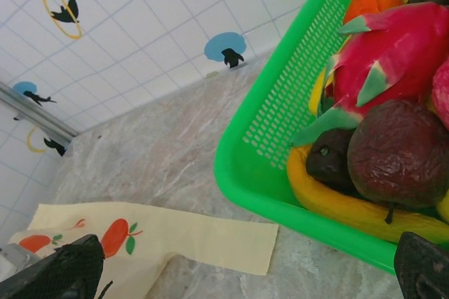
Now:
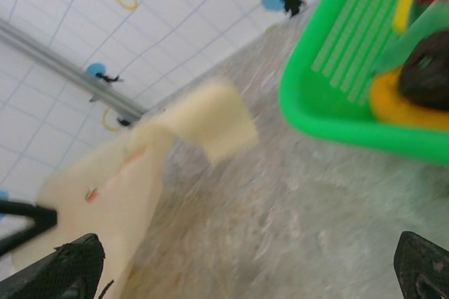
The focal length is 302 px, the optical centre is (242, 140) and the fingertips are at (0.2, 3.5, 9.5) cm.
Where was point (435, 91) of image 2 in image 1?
[330, 175]
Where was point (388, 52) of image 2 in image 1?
[302, 132]
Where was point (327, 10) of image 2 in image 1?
[258, 92]
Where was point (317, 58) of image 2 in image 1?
[249, 130]
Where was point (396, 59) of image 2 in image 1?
[307, 139]
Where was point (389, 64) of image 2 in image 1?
[302, 141]
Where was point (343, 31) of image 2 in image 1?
[271, 108]
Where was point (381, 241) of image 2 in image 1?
[288, 286]
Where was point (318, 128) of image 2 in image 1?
[242, 199]
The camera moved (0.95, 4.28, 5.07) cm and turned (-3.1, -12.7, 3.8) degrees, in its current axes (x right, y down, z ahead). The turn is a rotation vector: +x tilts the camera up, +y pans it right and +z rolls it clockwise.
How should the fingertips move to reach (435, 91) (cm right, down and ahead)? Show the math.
In image 1: (330, 175)
Lens distortion: small
With the camera's turn undone = (330, 175) rotated by (3.1, 12.7, -3.8) degrees = (410, 152)
Shift in y = 152 − 91 = 61 px
Pixels from centre = 152 − 140 = 12 px
Depth = (focal length × move down − pixels from centre × move ahead) / shift = (302 × 4.28 − 12 × 5.07) / 61 = (1292.56 − 60.84) / 61 = 1231.72 / 61 = 20.2 cm
Right of the camera ≈ 13.1 cm
Down from the camera ≈ -3.3 cm
From the fingertips = (right, down, depth) − fingertips = (13.1, -3.3, 20.2) − (0.2, 3.5, 9.5) = (12.9, -6.8, 10.7) cm
Between the fingers? no
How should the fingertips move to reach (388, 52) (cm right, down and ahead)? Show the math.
In image 1: (302, 132)
Lens distortion: small
With the camera's turn undone = (302, 132) rotated by (3.1, 12.7, -3.8) degrees = (375, 108)
Shift in y = 108 − 52 = 56 px
Pixels from centre = 108 − 140 = -32 px
Depth = (focal length × move down − pixels from centre × move ahead) / shift = (302 × 4.28 − (-32) × 5.07) / 56 = (1292.56 − (-162.24)) / 56 = 1454.8 / 56 = 26.0 cm
Right of the camera = (x − centre x) × depth / focal length = (388 − 242) × 26.0 / 302 = 12.6 cm
Down from the camera = (y − centre y) × depth / focal length = (52 − 140) × 26.0 / 302 = -7.6 cm
From the fingertips = (right, down, depth) − fingertips = (12.6, -7.6, 26.0) − (0.2, 3.5, 9.5) = (12.4, -11.1, 16.5) cm
Between the fingers? no
